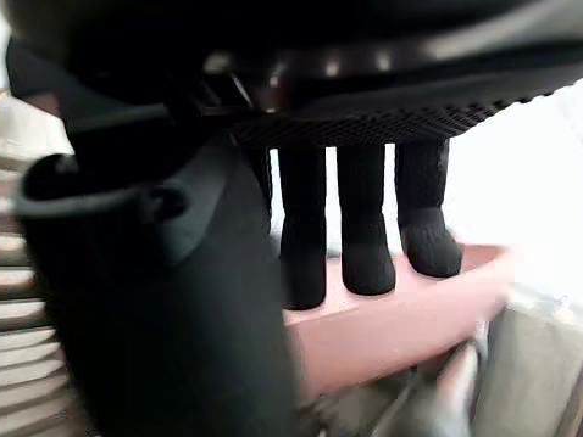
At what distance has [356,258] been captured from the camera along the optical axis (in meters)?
0.130

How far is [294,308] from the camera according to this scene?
0.399ft

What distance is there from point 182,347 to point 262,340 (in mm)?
13

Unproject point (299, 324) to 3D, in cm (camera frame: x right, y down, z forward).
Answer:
(0.2, 2.7, 9.3)

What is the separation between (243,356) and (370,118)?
0.156 feet

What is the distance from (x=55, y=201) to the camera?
0.163 ft

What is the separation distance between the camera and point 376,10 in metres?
0.045

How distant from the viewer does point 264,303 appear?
0.203 ft

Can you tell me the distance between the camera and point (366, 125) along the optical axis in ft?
0.245

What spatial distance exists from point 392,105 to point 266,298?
0.126 ft

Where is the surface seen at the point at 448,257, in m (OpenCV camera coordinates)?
(0.058, 0.014, 0.130)

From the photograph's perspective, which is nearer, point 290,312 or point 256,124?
point 256,124

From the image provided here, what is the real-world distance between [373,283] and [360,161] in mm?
44

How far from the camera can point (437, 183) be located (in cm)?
12.1

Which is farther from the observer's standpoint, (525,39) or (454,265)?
(454,265)

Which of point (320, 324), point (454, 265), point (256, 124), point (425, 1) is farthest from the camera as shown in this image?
point (454, 265)

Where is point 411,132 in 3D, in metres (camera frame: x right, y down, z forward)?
(0.027, -0.019, 0.081)

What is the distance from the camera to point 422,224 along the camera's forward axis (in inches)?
5.06

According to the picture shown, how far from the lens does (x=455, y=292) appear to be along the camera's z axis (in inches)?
4.62

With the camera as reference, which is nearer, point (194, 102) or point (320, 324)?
point (194, 102)

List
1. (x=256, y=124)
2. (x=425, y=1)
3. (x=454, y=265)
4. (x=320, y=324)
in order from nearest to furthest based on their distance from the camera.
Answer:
(x=425, y=1) → (x=256, y=124) → (x=320, y=324) → (x=454, y=265)
